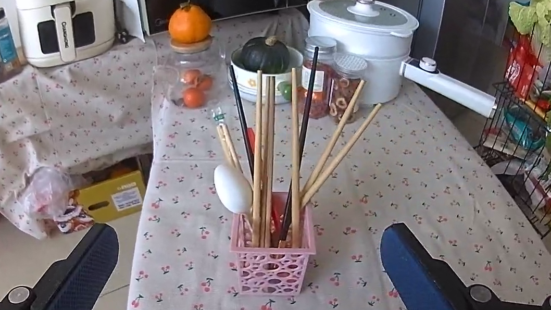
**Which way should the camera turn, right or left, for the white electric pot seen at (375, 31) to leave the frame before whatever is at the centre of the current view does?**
left

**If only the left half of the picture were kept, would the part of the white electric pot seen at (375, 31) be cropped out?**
yes

